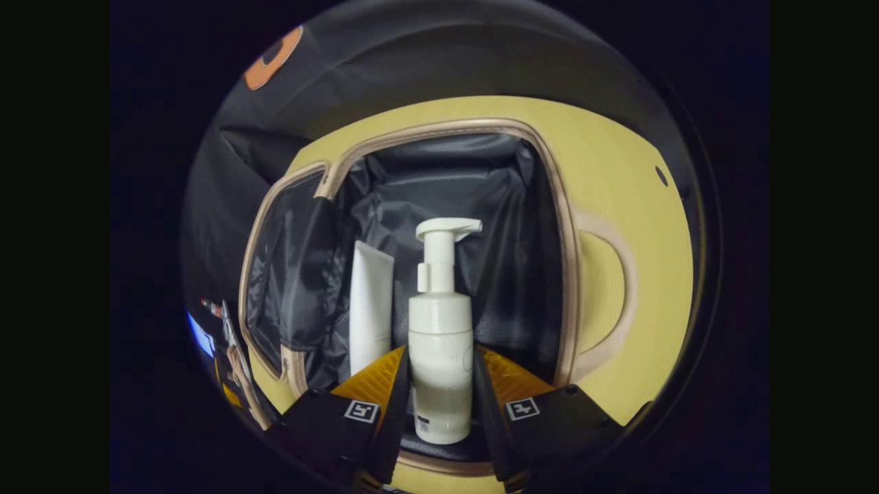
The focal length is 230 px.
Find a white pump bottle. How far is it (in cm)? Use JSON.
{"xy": [441, 343], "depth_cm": 11.7}
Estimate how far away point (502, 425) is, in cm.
6.2
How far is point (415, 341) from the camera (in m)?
0.123
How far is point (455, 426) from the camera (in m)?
0.110
